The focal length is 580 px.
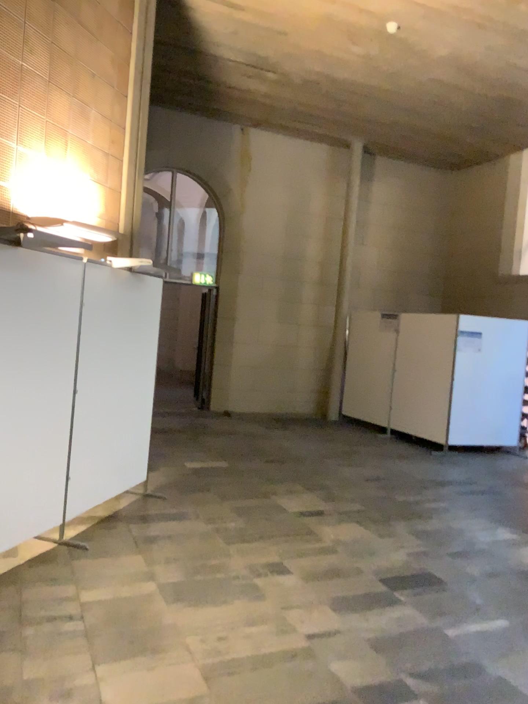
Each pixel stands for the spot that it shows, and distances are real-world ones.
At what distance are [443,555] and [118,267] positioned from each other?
3240 mm

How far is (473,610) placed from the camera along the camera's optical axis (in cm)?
353

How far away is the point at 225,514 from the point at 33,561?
166cm

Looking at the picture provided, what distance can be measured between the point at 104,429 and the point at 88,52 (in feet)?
8.94

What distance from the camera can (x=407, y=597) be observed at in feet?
11.9

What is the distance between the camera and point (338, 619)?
3.28m

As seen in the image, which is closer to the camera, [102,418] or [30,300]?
[30,300]

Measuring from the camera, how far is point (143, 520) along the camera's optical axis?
4.59 m

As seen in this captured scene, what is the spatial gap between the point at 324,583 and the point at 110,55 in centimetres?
412

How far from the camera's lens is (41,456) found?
12.0ft

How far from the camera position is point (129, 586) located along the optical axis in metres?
3.47

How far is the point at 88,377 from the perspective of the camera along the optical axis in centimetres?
409

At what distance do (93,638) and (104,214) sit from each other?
2.97 meters

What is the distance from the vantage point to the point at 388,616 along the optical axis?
11.0 feet

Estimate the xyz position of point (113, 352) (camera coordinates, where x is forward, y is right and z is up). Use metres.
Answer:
(4.39, -1.13, -0.06)

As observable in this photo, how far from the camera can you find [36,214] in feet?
12.3

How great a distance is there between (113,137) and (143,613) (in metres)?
3.43

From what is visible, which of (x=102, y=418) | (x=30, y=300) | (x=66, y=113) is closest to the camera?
(x=30, y=300)

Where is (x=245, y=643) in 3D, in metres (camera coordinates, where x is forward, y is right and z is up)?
(2.94, -0.09, -1.51)

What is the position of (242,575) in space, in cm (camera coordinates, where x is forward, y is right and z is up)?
(375, -14, -148)

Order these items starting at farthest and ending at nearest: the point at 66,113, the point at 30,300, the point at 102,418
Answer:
1. the point at 102,418
2. the point at 66,113
3. the point at 30,300
